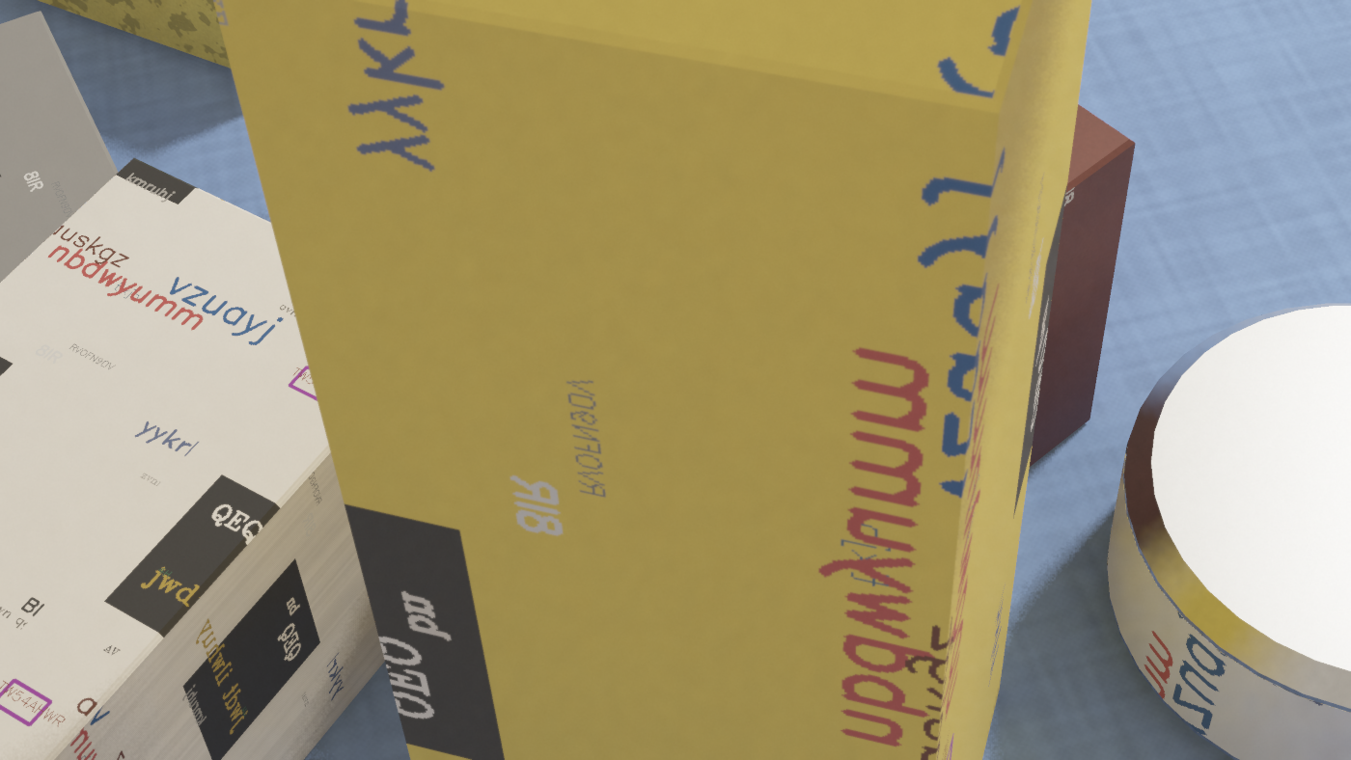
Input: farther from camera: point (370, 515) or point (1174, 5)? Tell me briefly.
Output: That's point (1174, 5).
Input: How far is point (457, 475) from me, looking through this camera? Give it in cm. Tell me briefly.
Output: Around 25.4 cm.
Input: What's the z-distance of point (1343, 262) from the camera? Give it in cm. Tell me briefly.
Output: Point (1343, 262) sits about 45.0 cm away.
